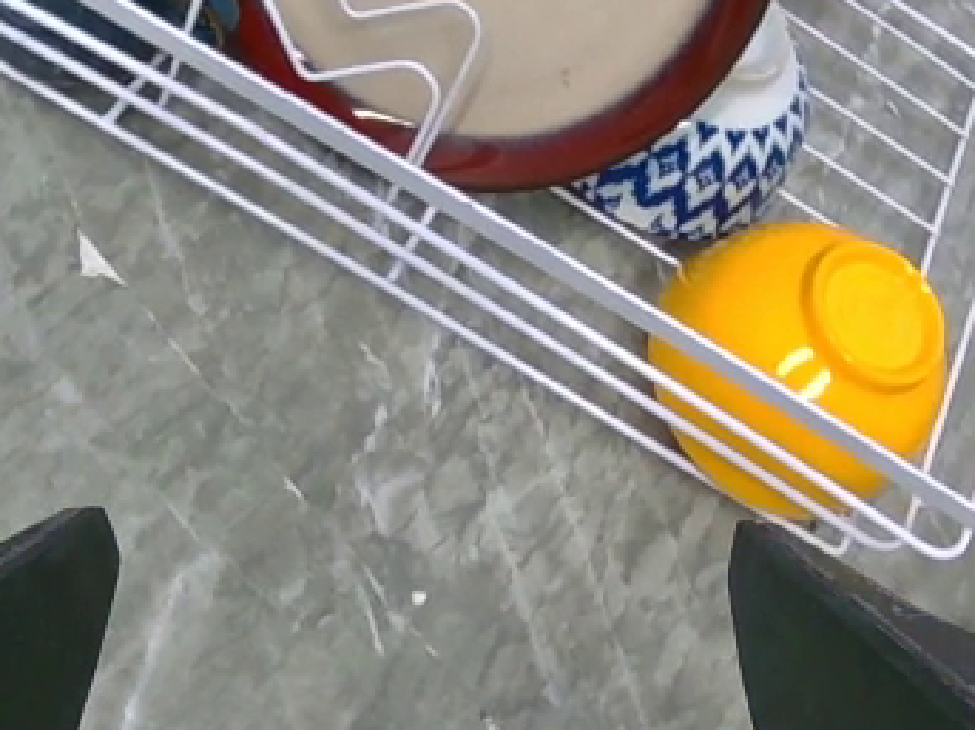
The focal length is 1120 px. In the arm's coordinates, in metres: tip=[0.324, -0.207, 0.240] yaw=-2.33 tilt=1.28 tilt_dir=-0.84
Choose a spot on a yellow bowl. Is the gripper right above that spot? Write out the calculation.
Yellow bowl: pixel (822, 308)
Going straight down, the gripper lands at: (249, 726)
Gap right in the image: about 0.167 m
Gap up in the image: about 0.131 m
Image right, in the arm's axes = (cos(yaw), sin(yaw)) = (cos(-2.33), sin(-2.33)) = (-0.688, -0.725)
Image up, in the arm's axes = (-sin(yaw), cos(yaw)) = (0.725, -0.688)
Move = gap right * image right + gap up * image up = 0.167 * (-0.688, -0.725) + 0.131 * (0.725, -0.688) = (-0.020, -0.211) m
New position = tip + move = (0.324, -0.207) + (-0.020, -0.211) = (0.304, -0.418) m
Distance to move = sqrt((-0.020)^2 + (-0.211)^2) = 0.212 m
Lined up (within 0.02 m)? 0.212 >= 0.02, so no
